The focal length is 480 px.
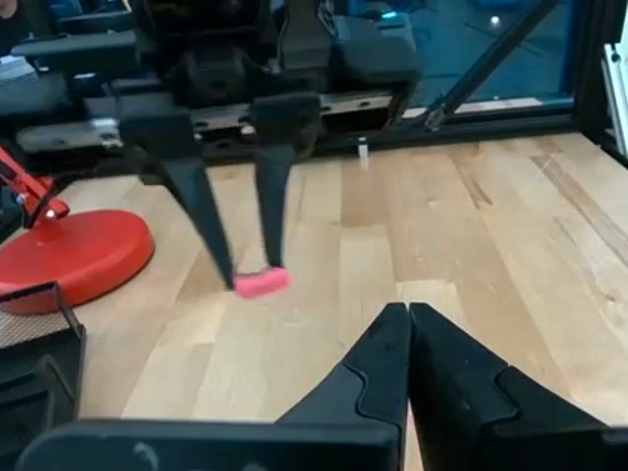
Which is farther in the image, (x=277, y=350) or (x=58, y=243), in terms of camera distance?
(x=58, y=243)

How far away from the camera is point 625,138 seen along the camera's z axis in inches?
21.62

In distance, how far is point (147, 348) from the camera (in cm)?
37.0

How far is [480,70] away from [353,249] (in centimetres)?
32.5

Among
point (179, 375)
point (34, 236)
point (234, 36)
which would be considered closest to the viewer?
point (234, 36)

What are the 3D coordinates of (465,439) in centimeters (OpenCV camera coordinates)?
(2.0, 2.7, 6.2)

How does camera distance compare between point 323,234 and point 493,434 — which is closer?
point 493,434

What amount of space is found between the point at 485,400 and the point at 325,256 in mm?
389

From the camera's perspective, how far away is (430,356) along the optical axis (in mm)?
79

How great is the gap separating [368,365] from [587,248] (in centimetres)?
40.6

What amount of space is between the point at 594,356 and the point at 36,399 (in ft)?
1.136

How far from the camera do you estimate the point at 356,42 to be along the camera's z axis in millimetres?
219

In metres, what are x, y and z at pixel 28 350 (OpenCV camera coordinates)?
(-0.215, 0.087, 0.375)

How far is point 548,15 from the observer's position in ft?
1.969

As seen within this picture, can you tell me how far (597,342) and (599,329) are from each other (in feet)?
0.044

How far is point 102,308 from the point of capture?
1.394 ft

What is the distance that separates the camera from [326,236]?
48.3cm

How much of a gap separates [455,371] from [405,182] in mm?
513

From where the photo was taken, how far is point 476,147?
0.641m

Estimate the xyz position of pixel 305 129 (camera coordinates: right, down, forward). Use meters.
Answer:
(-0.003, -0.046, 0.208)

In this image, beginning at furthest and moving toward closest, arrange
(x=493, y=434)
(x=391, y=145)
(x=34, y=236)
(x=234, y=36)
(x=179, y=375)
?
(x=391, y=145) > (x=34, y=236) > (x=179, y=375) > (x=234, y=36) > (x=493, y=434)

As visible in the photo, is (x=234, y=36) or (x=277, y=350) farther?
(x=277, y=350)

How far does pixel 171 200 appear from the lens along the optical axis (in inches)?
23.91
